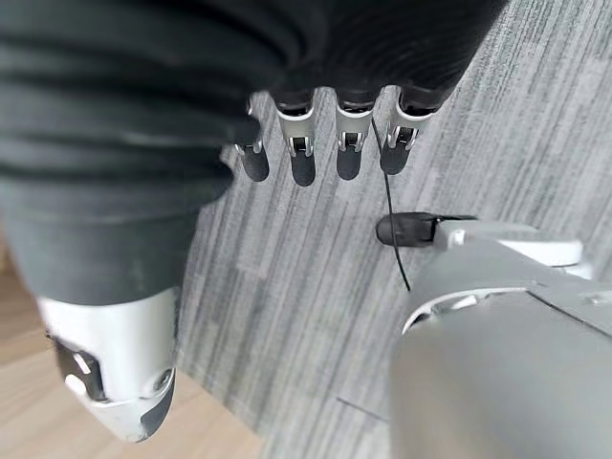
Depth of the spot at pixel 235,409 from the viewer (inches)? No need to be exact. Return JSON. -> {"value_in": 29}
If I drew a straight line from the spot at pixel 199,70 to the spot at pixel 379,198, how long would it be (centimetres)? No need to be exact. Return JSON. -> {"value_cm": 58}
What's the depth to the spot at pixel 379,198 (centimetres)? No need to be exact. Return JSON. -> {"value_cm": 60}
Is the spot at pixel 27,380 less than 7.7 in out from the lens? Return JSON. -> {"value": false}
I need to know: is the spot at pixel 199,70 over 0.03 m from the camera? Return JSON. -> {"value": true}
